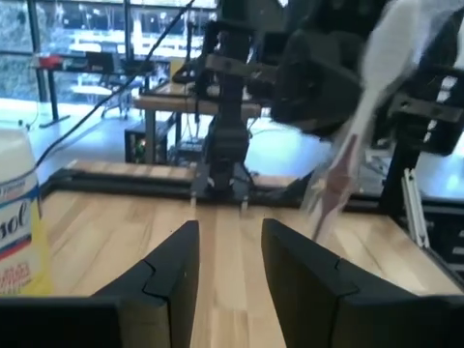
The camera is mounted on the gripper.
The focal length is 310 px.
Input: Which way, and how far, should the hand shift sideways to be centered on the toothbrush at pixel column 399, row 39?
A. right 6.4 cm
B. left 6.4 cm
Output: A.
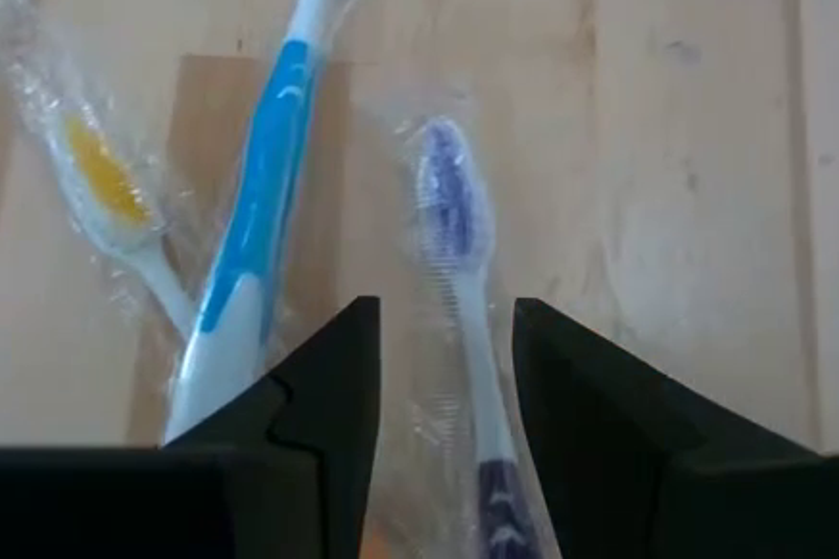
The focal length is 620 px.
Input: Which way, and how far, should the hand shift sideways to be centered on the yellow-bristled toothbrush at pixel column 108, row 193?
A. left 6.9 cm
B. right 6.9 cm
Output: A.
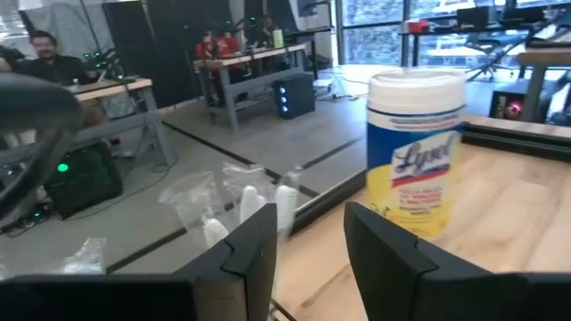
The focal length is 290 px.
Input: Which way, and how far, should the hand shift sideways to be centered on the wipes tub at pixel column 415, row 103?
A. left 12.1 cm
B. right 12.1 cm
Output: B.
